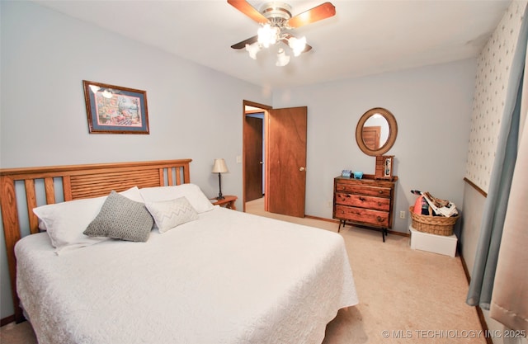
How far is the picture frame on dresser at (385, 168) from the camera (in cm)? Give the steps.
Edges: (384, 155), (384, 179)
Actual size ≈ 34.5 cm
Apparent size = 179 − 155 = 24 px
Focal length ≈ 230 px
Depth = focal length × actual size ÷ apparent size = 230 × 34.5 ÷ 24 = 330.6 cm
